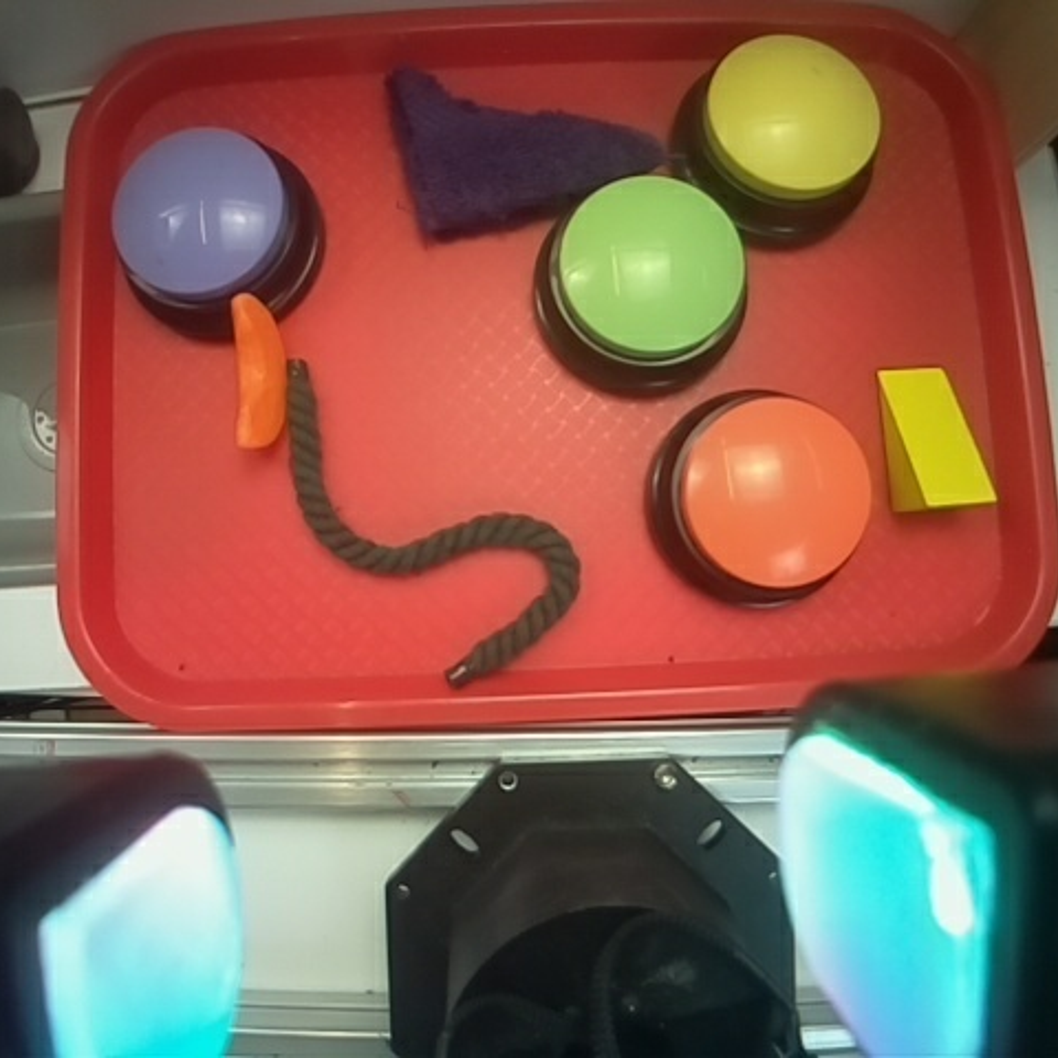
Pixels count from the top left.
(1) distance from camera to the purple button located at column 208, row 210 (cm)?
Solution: 27.3
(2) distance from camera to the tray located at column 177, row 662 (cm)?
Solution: 29.2
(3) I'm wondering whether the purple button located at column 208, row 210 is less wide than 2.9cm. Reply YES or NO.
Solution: NO.
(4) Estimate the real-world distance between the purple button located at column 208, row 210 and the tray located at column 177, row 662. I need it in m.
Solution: 0.179
